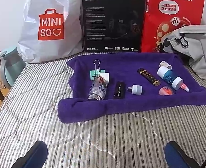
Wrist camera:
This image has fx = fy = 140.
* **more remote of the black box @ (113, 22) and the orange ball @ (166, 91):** the black box
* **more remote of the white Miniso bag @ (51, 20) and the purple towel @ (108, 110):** the white Miniso bag
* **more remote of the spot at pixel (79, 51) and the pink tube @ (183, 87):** the spot at pixel (79, 51)
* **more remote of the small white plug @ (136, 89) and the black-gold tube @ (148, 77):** the black-gold tube
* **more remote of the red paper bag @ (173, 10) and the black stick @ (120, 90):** the red paper bag
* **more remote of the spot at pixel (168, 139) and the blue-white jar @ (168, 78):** the blue-white jar @ (168, 78)
